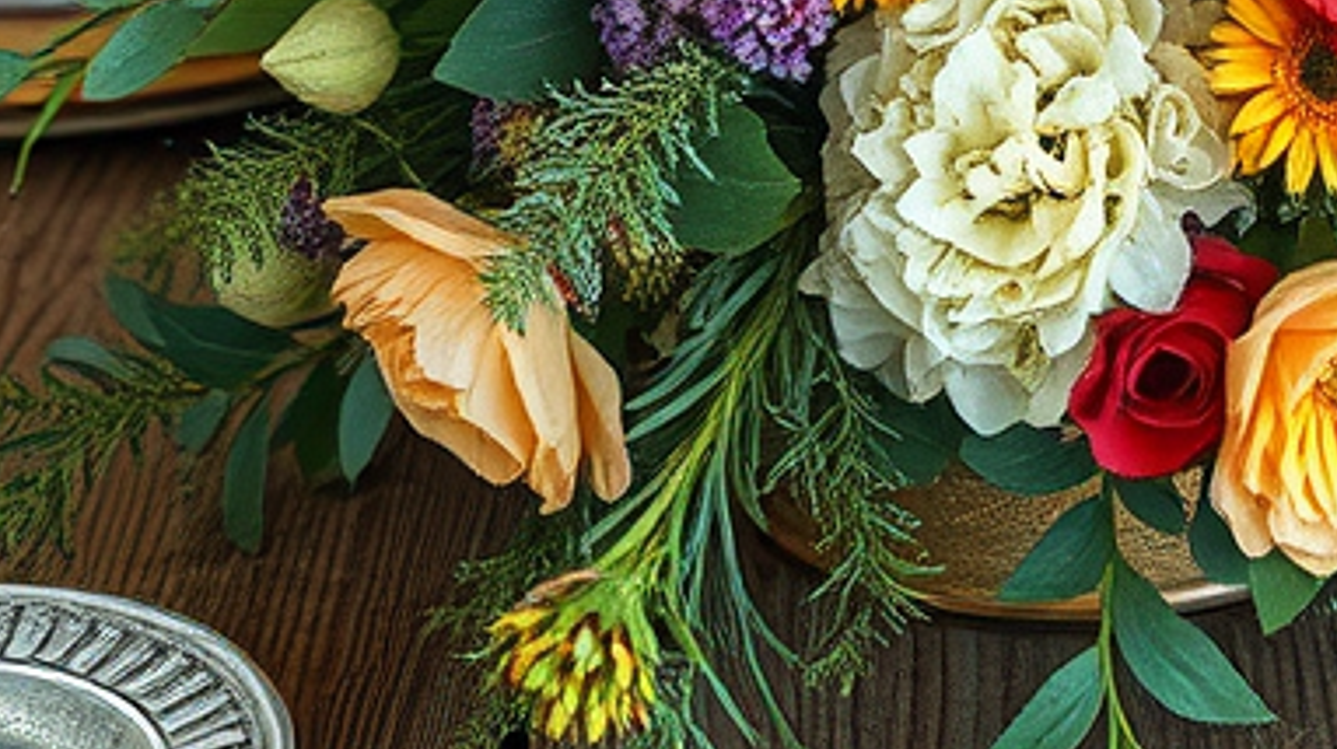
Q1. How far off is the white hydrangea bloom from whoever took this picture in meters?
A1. Around 1.20 metres

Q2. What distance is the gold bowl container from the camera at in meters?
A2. Around 1.31 metres

